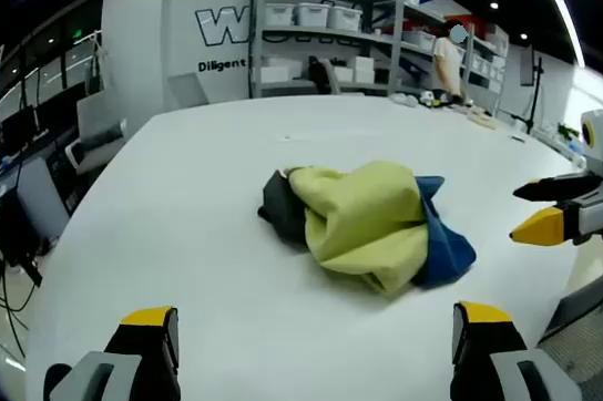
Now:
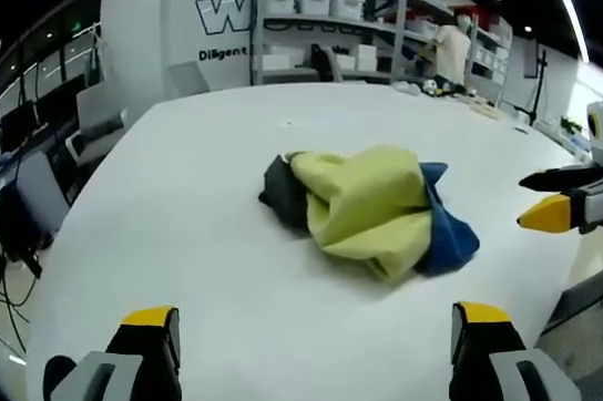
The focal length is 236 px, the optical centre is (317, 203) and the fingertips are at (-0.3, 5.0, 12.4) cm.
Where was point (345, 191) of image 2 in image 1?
[342, 207]
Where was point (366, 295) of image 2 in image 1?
[364, 307]
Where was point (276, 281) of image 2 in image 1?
[275, 295]
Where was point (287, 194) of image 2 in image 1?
[286, 209]
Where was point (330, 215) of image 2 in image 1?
[328, 231]
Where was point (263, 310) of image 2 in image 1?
[262, 322]
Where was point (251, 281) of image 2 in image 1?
[250, 295]
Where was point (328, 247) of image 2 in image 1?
[326, 262]
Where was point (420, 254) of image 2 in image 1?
[417, 268]
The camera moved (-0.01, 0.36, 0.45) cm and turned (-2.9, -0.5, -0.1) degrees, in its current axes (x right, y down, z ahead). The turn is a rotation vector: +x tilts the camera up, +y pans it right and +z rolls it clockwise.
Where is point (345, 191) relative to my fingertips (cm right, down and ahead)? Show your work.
In image 1: (342, 207)
Lens distortion: small
With the camera's turn undone = (342, 207) rotated by (2.9, 0.5, 0.1) degrees = (344, 195)
Shift in y = 195 - 191 = 4 px, too small to triangulate
Estimated depth ≈ 20.2 cm
Right of the camera = (x - centre x) × depth / focal length = (345 - 317) × 20.2 / 236 = 2.4 cm
Down from the camera = (y - centre y) × depth / focal length = (191 - 203) × 20.2 / 236 = -1.0 cm
Offset = (right, down, depth) - fingertips = (2.4, -1.0, 20.2) - (-0.3, 5.0, 12.4) = (2.7, -6.0, 7.8) cm
Is that point where the fingertips would close? no
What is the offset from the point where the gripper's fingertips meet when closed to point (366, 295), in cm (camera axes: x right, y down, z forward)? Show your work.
In image 1: (364, 307)
Lens distortion: small
With the camera's turn undone = (364, 307) rotated by (2.9, 0.5, 0.1) degrees = (365, 293)
Shift in y = 293 - 295 = -2 px, too small to triangulate
Estimated depth ≈ 19.7 cm
Right of the camera ≈ 4.4 cm
Down from the camera ≈ 8.2 cm
Offset = (right, down, depth) - fingertips = (4.4, 8.2, 19.7) - (-0.3, 5.0, 12.4) = (4.7, 3.2, 7.3) cm
Is that point where the fingertips would close? no
